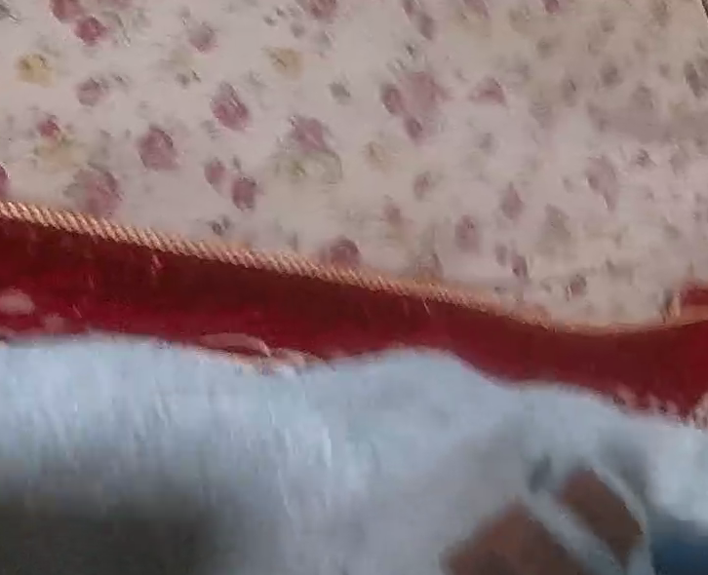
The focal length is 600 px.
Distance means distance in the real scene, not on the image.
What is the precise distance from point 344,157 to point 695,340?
445mm

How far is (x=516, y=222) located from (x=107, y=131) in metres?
0.355

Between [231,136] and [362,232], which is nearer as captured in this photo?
[231,136]

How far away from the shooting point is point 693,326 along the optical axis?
0.613m

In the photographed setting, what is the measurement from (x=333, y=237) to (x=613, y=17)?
417 millimetres

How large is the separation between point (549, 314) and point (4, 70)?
512 millimetres

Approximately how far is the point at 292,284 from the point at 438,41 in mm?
253

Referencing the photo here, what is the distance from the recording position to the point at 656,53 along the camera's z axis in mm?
607

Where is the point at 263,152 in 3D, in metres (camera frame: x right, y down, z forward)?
(-0.063, -0.100, 0.423)

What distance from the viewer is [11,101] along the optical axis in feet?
1.112

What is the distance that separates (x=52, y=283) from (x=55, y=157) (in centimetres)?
8.4

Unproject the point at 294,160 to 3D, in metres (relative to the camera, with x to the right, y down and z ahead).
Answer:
(-0.043, -0.095, 0.435)

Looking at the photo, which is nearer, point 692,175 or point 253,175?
point 253,175

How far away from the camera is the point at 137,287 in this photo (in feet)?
1.247

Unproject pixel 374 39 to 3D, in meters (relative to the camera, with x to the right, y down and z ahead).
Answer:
(0.018, -0.206, 0.461)

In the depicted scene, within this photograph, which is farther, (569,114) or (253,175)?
(569,114)

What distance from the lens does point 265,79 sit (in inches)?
16.59

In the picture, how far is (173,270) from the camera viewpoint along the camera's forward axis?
0.393 metres

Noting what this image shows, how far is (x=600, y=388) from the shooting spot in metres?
0.552

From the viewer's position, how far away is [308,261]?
1.469 feet

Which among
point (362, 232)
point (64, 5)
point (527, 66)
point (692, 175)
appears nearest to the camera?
point (64, 5)

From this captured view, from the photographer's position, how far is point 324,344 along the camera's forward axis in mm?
416

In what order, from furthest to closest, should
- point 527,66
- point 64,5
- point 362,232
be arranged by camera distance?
point 527,66 > point 362,232 > point 64,5
